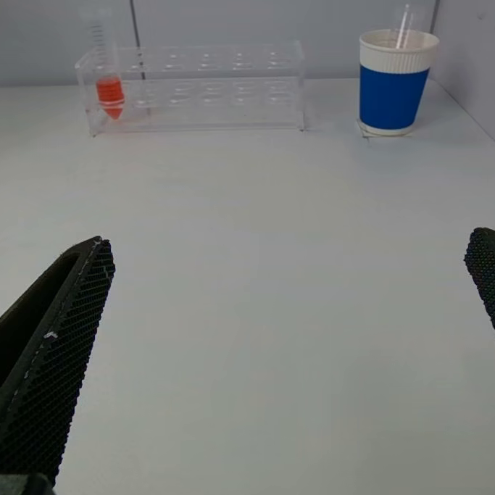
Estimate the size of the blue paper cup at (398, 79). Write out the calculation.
Physical span ≈ 8.8 cm
Endpoints: (398, 135), (399, 48)
Span in pixels = √((399 − 398)² + (135 − 48)²) = 87 px
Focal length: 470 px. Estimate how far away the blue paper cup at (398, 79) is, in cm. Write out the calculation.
Depth = focal length × physical span / span in pixels = 470 × 8.8 / 87 = 47.5 cm
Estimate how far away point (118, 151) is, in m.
0.487
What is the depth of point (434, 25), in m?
0.631
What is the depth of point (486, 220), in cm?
37.9
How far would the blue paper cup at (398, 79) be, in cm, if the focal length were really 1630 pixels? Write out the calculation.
Depth = focal length × physical span / span in pixels = 1630 × 8.8 / 87 = 164.9 cm
